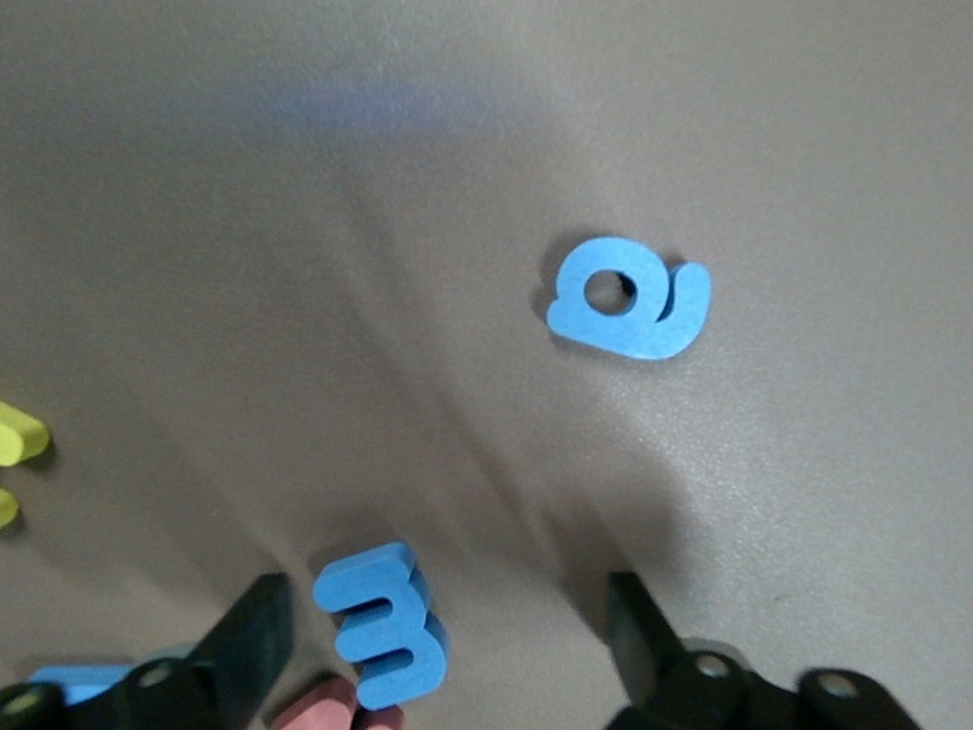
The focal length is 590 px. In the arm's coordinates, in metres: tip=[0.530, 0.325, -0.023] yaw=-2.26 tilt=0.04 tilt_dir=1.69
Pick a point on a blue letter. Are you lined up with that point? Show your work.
Blue letter: at (380, 624)
Where the gripper would land: (451, 581)
Gap right in the image ~ -0.015 m
Gap up in the image ~ 0.002 m
Image right, in the arm's axes = (cos(yaw), sin(yaw)) = (cos(-2.26), sin(-2.26)) = (-0.636, -0.772)
Image up, in the arm's axes = (-sin(yaw), cos(yaw)) = (0.772, -0.636)
Move = gap right * image right + gap up * image up = -0.015 * (-0.636, -0.772) + 0.002 * (0.772, -0.636) = (0.011, 0.010) m
Goal = tip + move = (0.530, 0.325) + (0.011, 0.010) = (0.541, 0.335) m
Distance to move = sqrt(0.011**2 + 0.010**2) = 0.015 m
Lined up (within 0.02 m)? 0.015 < 0.02, so yes
